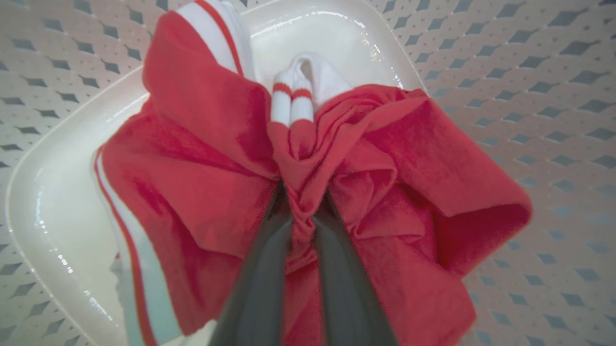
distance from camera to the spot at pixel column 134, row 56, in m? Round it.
Roughly 0.12 meters.

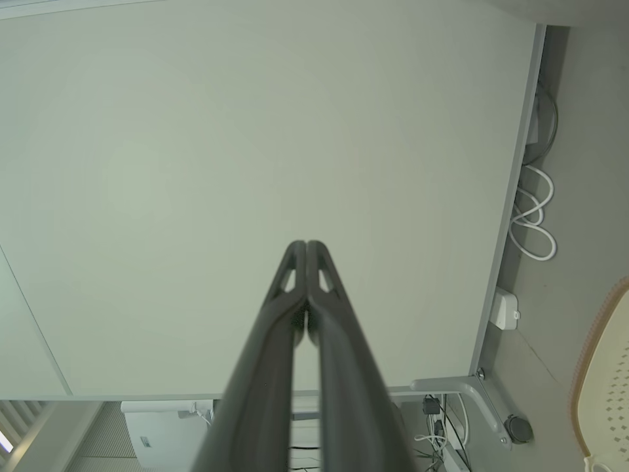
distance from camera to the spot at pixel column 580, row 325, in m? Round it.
Roughly 0.60 meters.

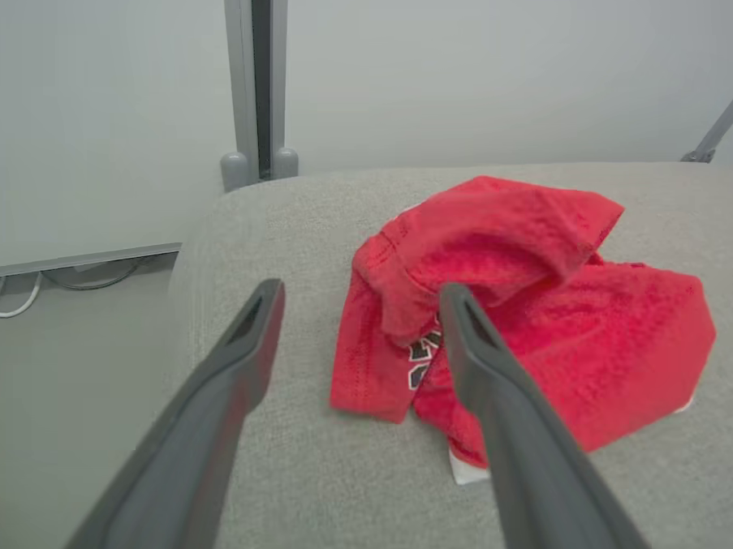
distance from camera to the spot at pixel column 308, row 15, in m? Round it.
Roughly 0.50 meters.

